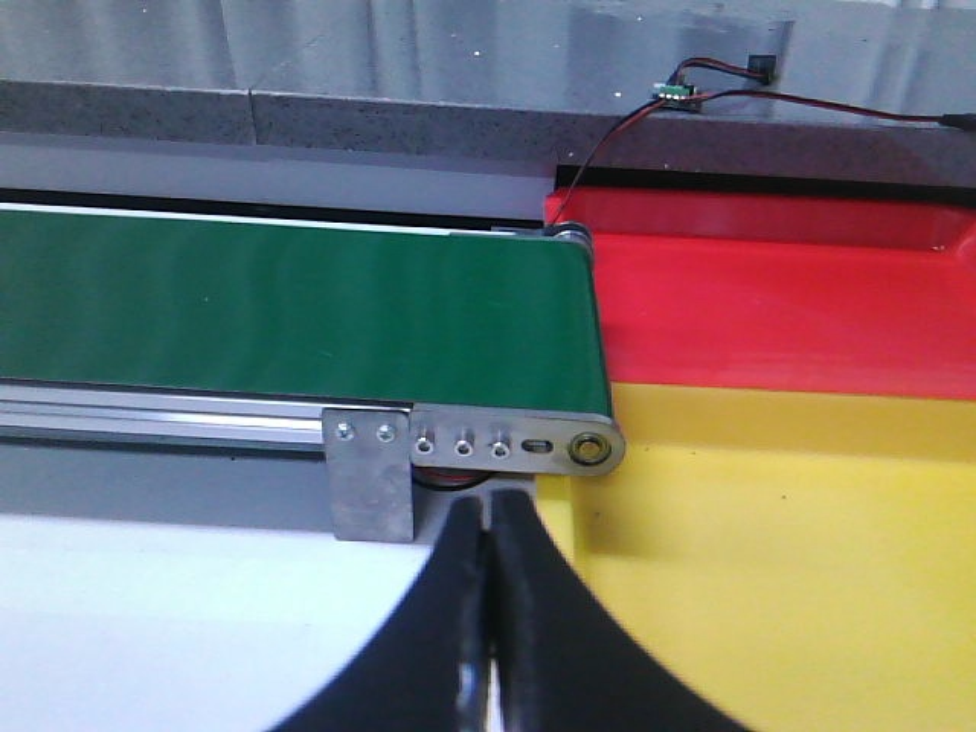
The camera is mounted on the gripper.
Input: How far left/right must the TCP travel to sit in line with the belt at column 292, row 321?
A. 9 cm to the right
B. 9 cm to the left
Output: B.
Input: Need the left-right offset of the red tray at column 778, row 305 wrt the fingertips.
A. 19 cm to the right
B. 19 cm to the left
Output: A.
Input: gripper pushed 20 cm where it points... still short of the metal roller bracket at column 475, row 446?
A. Yes
B. No
Output: B.
Input: Going 60 cm along the direction the fingers point: short of the red tray at column 778, row 305 still?
A. Yes
B. No
Output: B.
Input: How much does the wrist need to advance for the fingertips to be even with the belt at column 292, row 321?
A. 22 cm
B. 43 cm
Output: A.
